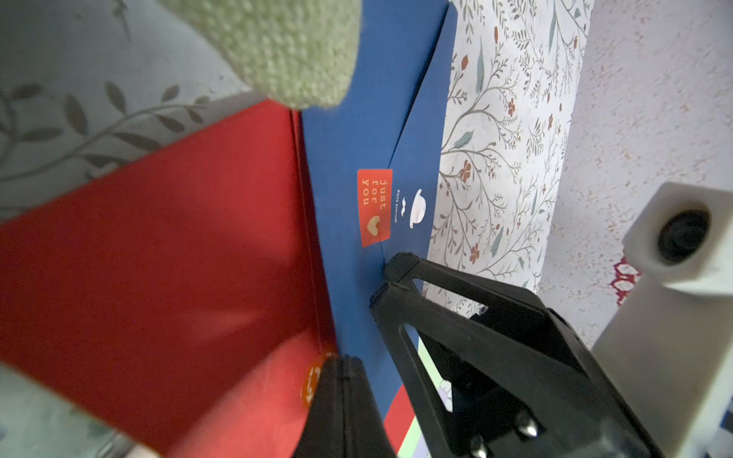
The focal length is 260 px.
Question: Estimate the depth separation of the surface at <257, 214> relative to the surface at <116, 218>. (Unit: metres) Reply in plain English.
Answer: I'd say 0.022 m.

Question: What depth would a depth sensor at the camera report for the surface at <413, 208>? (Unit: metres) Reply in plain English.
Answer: 0.145 m or so.

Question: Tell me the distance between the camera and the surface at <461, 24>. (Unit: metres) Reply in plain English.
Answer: The depth is 0.149 m.

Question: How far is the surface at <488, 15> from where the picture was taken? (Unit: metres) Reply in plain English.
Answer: 0.169 m, roughly.

